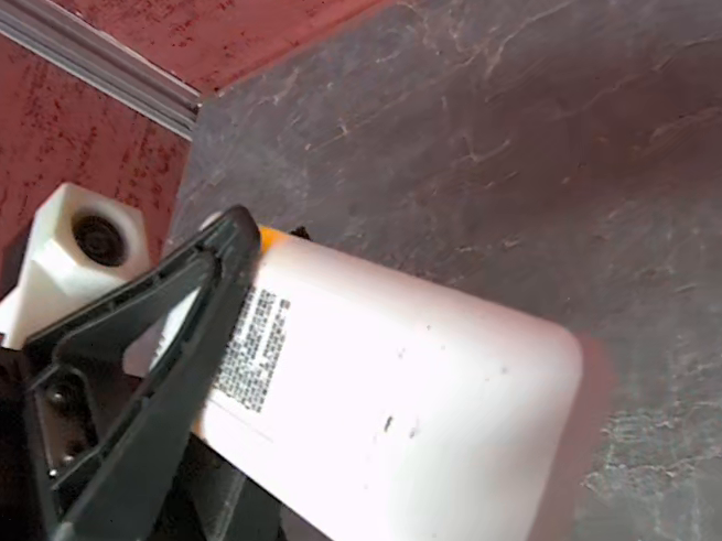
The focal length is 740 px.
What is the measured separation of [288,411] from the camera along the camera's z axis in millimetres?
163

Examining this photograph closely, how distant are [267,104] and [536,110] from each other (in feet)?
1.01

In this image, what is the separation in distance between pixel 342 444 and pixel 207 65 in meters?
0.68

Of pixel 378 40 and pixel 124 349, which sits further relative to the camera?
pixel 378 40

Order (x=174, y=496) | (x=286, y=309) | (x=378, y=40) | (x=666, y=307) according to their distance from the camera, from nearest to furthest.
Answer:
(x=286, y=309)
(x=174, y=496)
(x=666, y=307)
(x=378, y=40)

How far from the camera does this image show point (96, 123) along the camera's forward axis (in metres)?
0.77

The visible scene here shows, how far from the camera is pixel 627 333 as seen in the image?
334mm

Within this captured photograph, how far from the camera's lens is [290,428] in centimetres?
16.2

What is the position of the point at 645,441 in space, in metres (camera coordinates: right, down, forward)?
(0.125, 0.070, 0.310)

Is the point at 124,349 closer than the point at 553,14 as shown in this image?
Yes

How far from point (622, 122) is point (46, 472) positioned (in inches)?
12.16

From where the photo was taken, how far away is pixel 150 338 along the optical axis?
0.23m

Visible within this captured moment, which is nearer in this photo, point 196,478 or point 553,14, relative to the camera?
point 196,478

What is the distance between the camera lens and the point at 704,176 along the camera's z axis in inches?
13.10

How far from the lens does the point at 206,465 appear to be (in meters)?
0.21

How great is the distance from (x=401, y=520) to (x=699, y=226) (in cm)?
25.0

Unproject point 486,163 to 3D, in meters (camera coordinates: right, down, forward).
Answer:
(0.077, -0.059, 0.443)

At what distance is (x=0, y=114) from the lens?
0.71 metres

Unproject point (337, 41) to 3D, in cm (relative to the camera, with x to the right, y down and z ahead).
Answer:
(-1.5, -17.2, 61.7)

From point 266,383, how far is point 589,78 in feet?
0.99

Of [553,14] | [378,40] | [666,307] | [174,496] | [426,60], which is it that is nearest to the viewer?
[174,496]

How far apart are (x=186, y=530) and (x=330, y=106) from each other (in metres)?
0.44

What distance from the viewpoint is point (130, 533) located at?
7.18 inches
